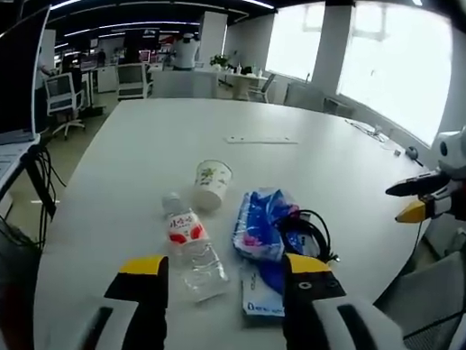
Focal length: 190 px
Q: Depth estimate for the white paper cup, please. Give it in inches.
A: 13.6 inches.
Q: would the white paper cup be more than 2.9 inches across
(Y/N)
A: N.
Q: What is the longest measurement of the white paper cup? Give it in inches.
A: 3.8 inches.
